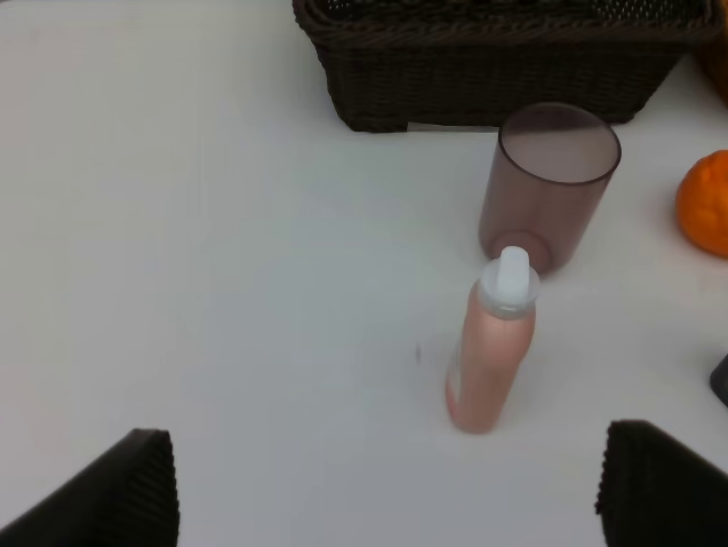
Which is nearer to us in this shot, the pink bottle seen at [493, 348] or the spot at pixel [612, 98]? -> It's the pink bottle seen at [493, 348].
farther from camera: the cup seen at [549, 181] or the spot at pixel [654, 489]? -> That's the cup seen at [549, 181].
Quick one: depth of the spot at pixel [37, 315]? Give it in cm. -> It's 43.2cm away.
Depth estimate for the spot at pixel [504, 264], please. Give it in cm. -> It's 32.5cm away.
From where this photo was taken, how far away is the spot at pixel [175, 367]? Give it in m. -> Depth: 0.414m.
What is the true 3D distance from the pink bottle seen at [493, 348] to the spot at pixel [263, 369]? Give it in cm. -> Close to 15.0cm.
